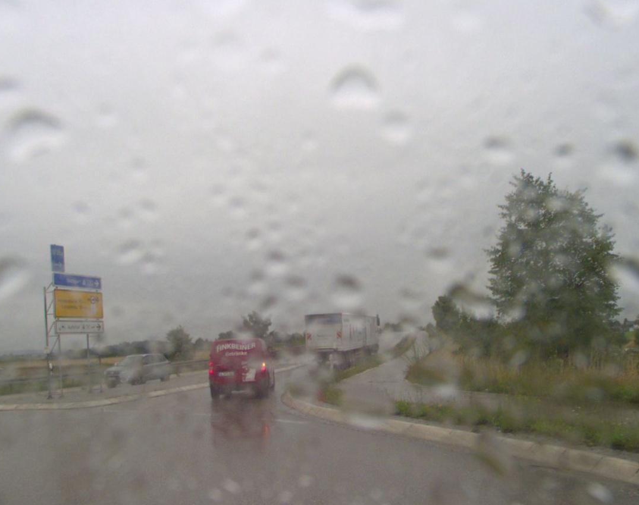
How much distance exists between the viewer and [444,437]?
8413 millimetres

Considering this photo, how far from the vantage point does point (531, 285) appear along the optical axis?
16.7m

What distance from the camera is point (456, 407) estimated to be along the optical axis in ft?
31.1

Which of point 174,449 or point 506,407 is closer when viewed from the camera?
point 174,449

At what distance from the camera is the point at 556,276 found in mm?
16974

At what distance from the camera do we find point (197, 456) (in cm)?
762

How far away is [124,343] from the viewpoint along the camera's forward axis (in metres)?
21.0

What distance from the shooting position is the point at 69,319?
1983cm

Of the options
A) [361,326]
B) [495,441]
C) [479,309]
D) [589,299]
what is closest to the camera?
[495,441]

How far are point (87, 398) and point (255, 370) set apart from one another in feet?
19.4

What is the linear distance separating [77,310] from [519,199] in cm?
1522

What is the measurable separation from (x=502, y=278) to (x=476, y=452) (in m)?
11.1

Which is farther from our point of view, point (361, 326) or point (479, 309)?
point (361, 326)

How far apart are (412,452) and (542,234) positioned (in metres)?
11.2

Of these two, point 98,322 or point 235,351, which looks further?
point 98,322

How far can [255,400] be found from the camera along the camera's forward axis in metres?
17.0

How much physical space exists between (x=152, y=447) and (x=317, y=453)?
283 cm

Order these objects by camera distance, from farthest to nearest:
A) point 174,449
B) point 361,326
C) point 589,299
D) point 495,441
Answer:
1. point 361,326
2. point 589,299
3. point 174,449
4. point 495,441

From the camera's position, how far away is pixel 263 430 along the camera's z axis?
16.8 metres

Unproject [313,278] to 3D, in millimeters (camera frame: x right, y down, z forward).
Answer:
(-450, 1738, 37845)

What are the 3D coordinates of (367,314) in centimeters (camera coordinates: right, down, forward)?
(385, 512, 4677)

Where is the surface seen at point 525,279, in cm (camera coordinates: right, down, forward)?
(604, 85, 1729)

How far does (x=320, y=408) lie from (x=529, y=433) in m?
5.69
